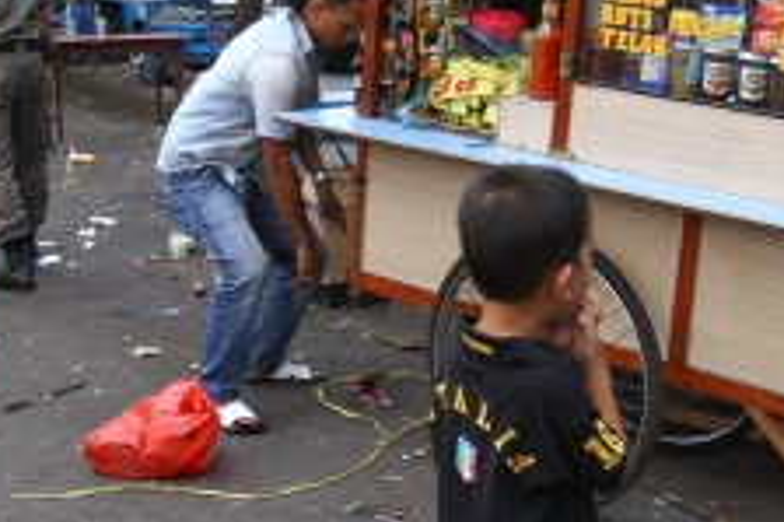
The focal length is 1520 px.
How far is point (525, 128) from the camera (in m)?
5.176
